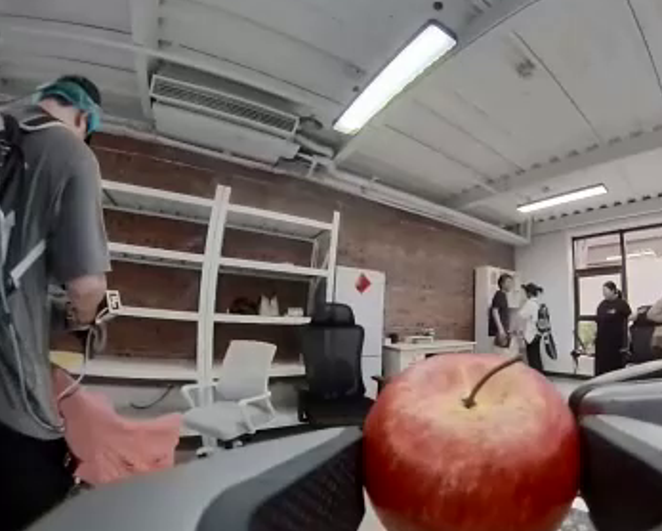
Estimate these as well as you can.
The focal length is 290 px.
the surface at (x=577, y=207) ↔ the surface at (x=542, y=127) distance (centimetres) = 221
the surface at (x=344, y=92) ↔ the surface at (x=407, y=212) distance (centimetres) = 180
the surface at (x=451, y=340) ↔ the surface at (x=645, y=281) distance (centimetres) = 307
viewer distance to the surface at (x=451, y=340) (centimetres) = 331
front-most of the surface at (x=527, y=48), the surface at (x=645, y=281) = surface at (x=527, y=48)
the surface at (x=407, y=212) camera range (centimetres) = 355
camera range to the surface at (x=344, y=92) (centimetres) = 213
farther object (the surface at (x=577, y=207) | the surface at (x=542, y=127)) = surface at (x=577, y=207)
